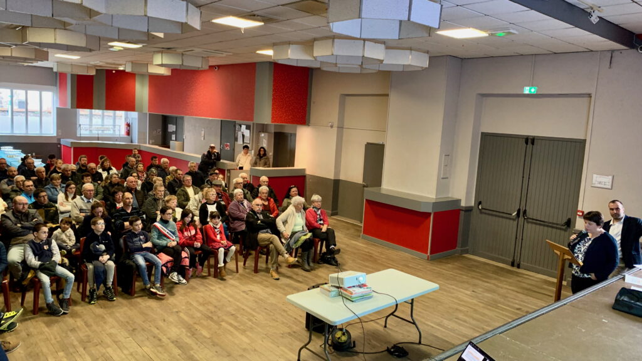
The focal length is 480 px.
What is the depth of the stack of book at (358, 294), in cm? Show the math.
Endpoints: (340, 295), (372, 289)
Real size ~ 29.9 cm
Size in pixels = sqrt((372 - 340)**2 + (295 - 289)**2) = 33 px
Depth = focal length * real size / size in pixels = 480 * 29.9 / 33 = 434.9 cm
